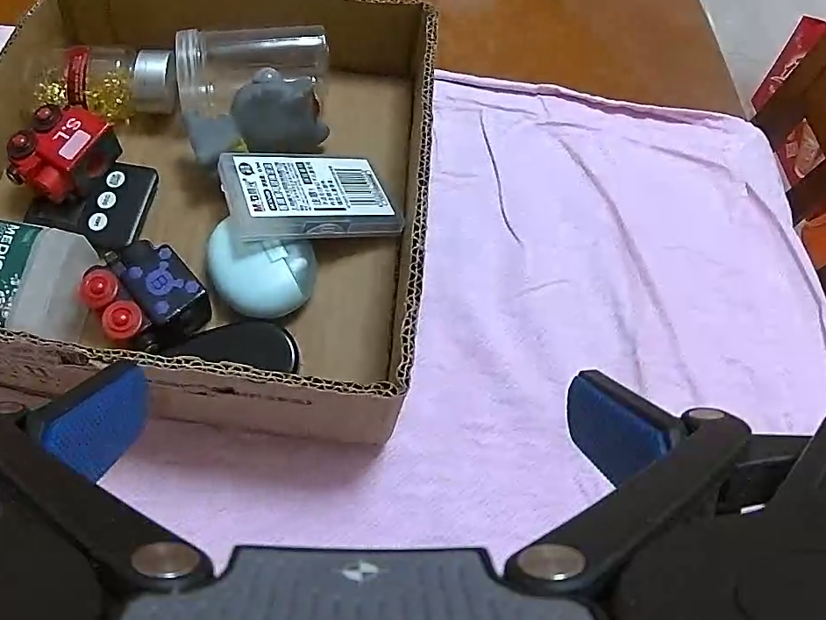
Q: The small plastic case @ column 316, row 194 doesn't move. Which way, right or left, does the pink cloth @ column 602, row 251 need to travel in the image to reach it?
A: left
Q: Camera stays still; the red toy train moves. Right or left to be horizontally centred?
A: right
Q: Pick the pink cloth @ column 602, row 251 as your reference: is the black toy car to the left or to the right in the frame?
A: left
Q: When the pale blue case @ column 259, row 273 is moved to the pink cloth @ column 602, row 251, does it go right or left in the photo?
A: right
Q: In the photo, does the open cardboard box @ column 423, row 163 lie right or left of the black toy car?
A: right
